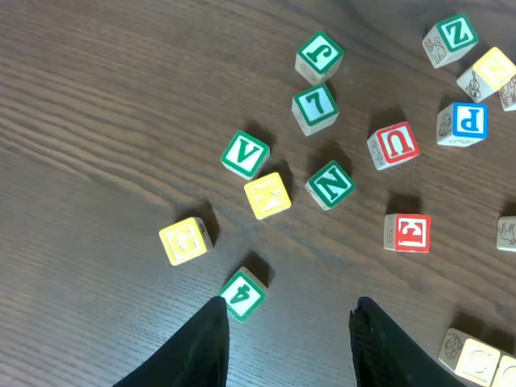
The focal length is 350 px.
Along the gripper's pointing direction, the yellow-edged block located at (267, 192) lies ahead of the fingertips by 0.18 m.
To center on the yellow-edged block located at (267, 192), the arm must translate left.
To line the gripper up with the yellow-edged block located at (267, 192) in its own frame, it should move 0.02 m left and 0.05 m down.
